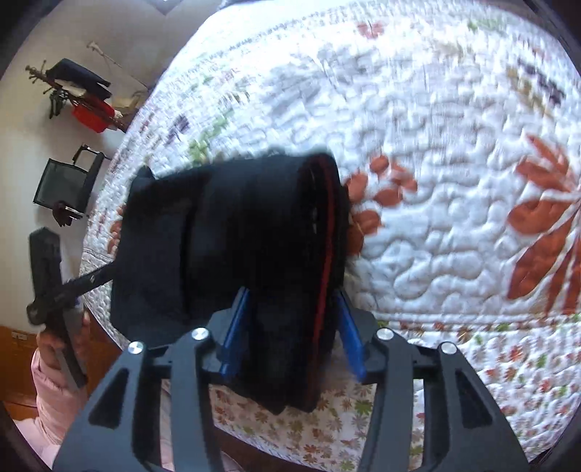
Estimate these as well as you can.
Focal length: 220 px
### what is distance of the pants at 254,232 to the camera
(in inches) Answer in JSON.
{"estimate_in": 5.1}

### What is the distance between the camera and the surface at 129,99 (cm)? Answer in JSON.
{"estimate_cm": 156.5}

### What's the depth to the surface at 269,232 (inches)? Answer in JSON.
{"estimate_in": 5.0}

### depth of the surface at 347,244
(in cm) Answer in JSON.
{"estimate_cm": 16.1}

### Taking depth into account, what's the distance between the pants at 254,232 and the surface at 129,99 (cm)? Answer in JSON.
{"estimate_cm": 271.6}

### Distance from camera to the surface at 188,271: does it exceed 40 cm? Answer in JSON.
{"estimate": false}

